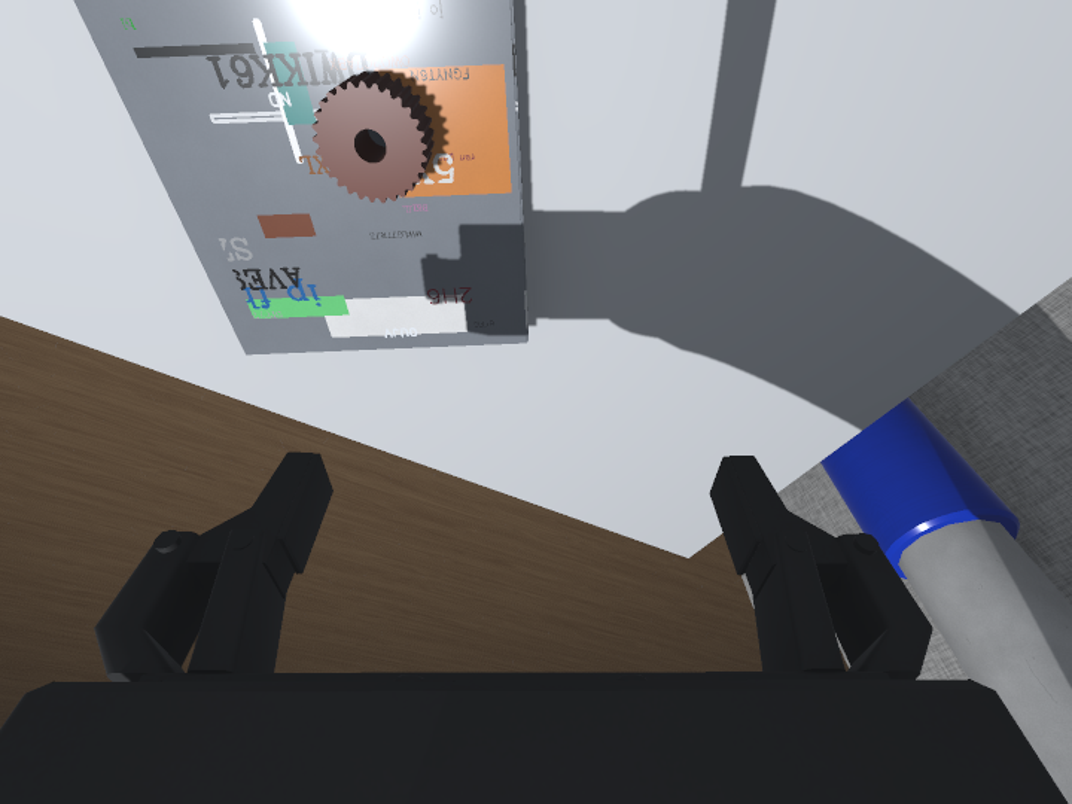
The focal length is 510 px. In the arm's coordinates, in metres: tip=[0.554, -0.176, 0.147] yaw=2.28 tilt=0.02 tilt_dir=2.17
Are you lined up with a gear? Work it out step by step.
Gear: at (361, 149)
Going straight down, the gripper lands at: (520, 270)
Offset right in the picture ≈ -0.056 m
Offset up in the picture ≈ 0.052 m
Picture right, in the arm's axes = (cos(yaw), sin(yaw)) = (cos(2.28), sin(2.28)) = (-0.651, 0.759)
Picture up, in the arm's axes = (-sin(yaw), cos(yaw)) = (-0.759, -0.651)
Move = offset right × picture right + offset up × picture up = -0.056 × (-0.651, 0.759) + 0.052 × (-0.759, -0.651) = (-0.003, -0.076) m
Goal = tip + move = (0.554, -0.176) + (-0.003, -0.076) = (0.551, -0.252) m
Distance to move = √((-0.003)² + (-0.076)²) = 0.076 m
Lined up (within 0.02 m)? 0.076 ≥ 0.02, so no
